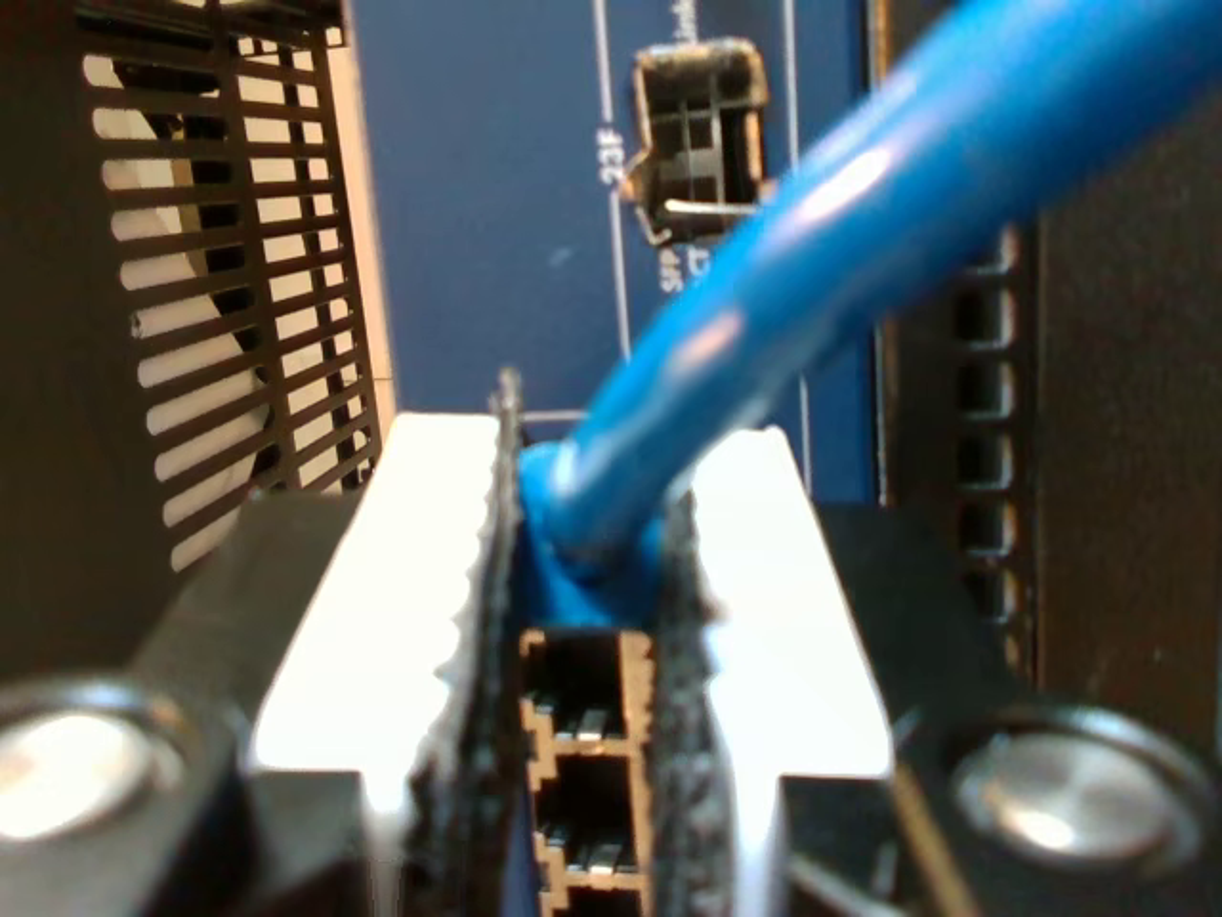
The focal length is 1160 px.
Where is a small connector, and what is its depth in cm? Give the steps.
Position in the image: (699, 136)
Edge pixels: (690, 241), (699, 44)
Size in the image = √((699 − 690)² + (241 − 44)²) = 197 px
True size ≈ 1.6 cm
Depth = focal length × true size ÷ size in the image = 1160 × 1.6 ÷ 197 = 9.4 cm
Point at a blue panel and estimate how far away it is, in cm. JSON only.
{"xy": [476, 213], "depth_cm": 10.3}
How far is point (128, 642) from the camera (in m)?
0.330
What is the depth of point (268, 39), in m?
0.432
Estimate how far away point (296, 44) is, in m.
0.457
